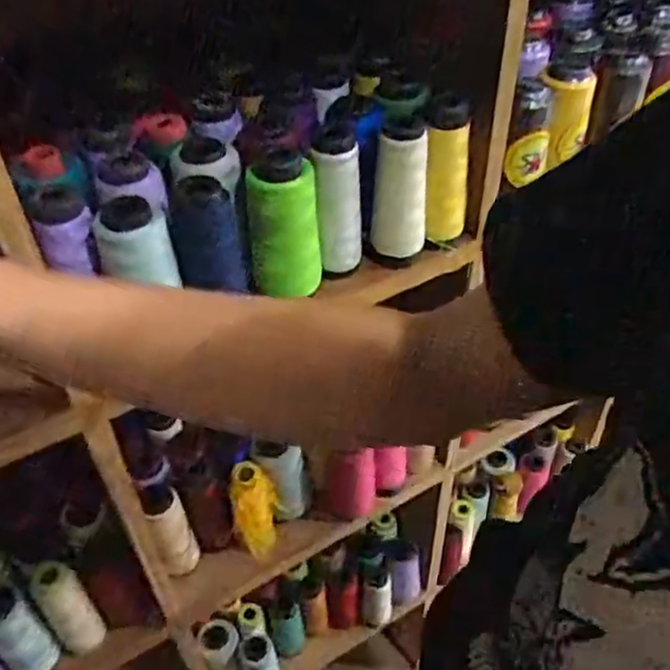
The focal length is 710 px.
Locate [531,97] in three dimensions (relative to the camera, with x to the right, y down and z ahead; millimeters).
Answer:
(147, -176, 533)

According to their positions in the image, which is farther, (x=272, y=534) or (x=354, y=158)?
(x=272, y=534)

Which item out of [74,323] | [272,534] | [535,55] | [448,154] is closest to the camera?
[74,323]

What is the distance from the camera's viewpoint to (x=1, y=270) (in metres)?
0.266

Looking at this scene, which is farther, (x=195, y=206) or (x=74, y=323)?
(x=195, y=206)

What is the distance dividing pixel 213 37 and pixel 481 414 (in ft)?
1.156

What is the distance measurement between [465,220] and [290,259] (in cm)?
15.8

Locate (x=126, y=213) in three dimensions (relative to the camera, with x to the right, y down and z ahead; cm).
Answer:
(-12.1, -7.0, 41.6)

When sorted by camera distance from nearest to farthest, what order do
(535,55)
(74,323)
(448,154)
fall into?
(74,323) < (448,154) < (535,55)

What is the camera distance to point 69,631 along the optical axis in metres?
0.640

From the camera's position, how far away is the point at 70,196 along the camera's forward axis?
0.441 metres

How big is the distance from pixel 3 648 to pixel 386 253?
0.472 m

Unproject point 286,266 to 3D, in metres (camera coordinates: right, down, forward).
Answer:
(-0.034, -0.048, 0.497)

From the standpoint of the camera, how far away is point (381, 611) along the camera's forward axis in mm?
958

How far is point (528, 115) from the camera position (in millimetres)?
535

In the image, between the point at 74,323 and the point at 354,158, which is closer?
the point at 74,323

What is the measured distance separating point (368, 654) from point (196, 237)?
105.2 cm

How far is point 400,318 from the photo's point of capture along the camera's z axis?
0.358m

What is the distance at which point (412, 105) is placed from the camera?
520mm

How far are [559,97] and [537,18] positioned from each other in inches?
5.03

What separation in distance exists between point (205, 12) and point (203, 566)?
0.500 metres

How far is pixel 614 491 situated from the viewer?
244 millimetres

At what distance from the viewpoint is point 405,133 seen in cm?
49.2
